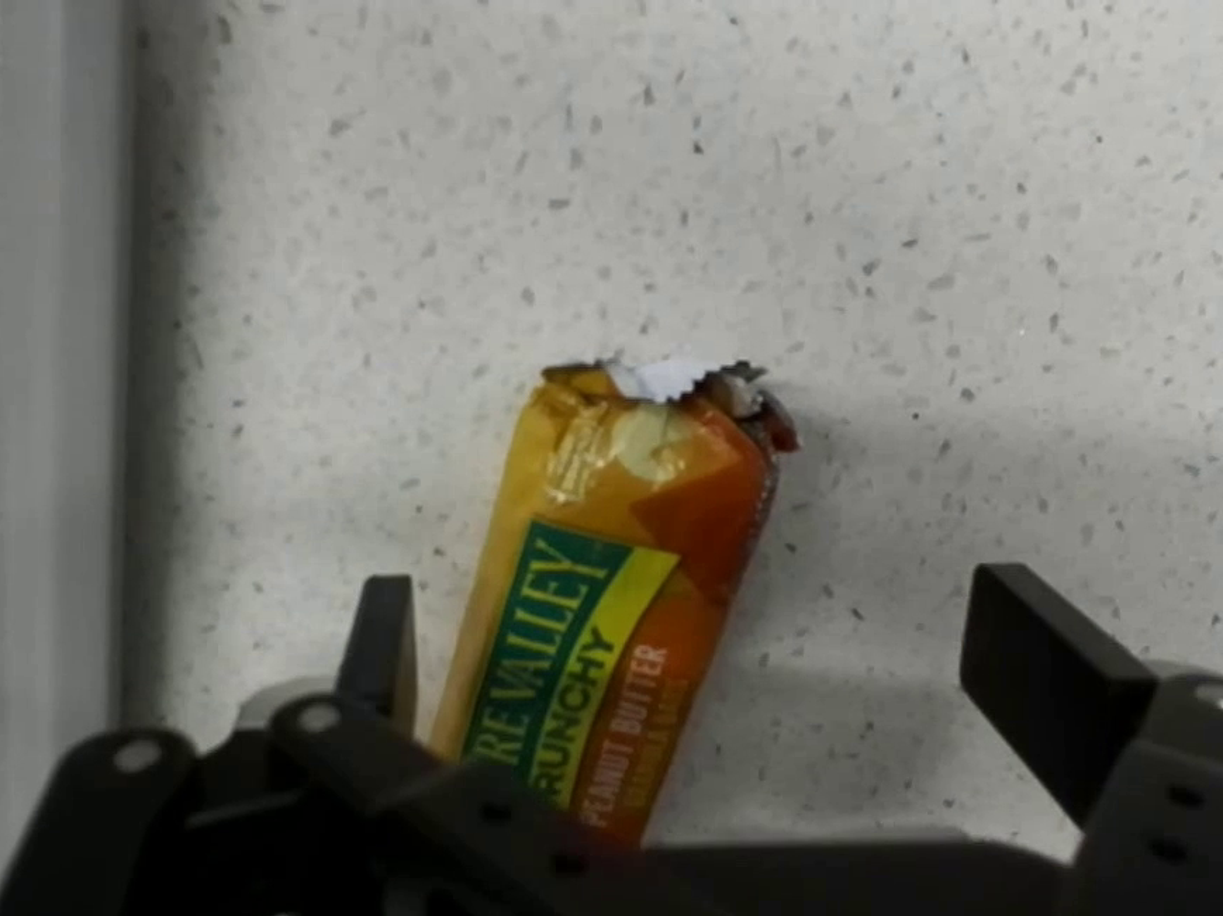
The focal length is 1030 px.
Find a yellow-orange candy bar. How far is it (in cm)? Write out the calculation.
Location: (648, 445)
Opposite edges: (490, 527), (723, 618)
Size in pixels = sqrt((723 - 490)**2 + (618 - 527)**2) = 250 px
True size ~ 4.1 cm
Depth = focal length * true size / size in pixels = 1030 * 4.1 / 250 = 16.9 cm
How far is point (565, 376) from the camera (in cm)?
16.9
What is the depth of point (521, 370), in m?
0.177
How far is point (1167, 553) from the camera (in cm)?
20.5
